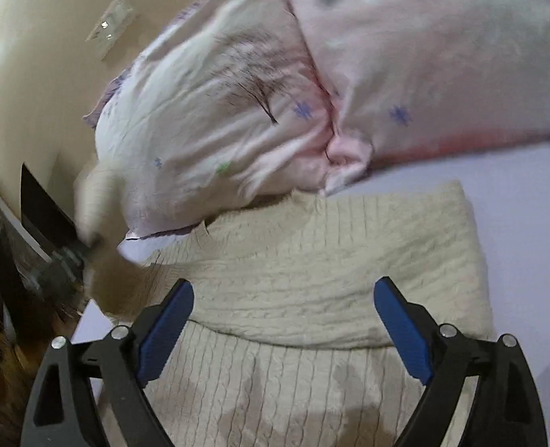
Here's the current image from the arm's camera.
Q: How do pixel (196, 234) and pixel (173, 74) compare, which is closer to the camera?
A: Pixel (173, 74).
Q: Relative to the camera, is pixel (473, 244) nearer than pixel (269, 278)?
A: Yep.
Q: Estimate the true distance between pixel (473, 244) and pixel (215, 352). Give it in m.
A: 0.258 m.
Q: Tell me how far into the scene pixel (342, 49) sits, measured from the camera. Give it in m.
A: 0.197 m.
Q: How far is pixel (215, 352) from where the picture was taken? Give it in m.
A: 0.216 m.
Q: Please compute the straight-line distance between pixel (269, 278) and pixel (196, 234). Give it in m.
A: 0.181 m.
